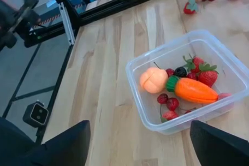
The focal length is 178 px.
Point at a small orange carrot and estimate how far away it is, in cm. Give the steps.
Pixel: (195, 90)
Edges: (166, 83), (216, 97)
Size in the image = √((216 − 166)² + (97 − 83)²) = 52 px
True size ≈ 8.9 cm
Depth = focal length × true size / size in the image = 178 × 8.9 / 52 = 30.5 cm
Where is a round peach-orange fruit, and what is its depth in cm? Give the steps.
Pixel: (154, 80)
Edges: (148, 92), (157, 67)
Size in the image = √((157 − 148)² + (92 − 67)²) = 27 px
True size ≈ 5.2 cm
Depth = focal length × true size / size in the image = 178 × 5.2 / 27 = 34.3 cm
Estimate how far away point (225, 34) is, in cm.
39.5
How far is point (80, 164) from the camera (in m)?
0.087
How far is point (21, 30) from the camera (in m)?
0.712
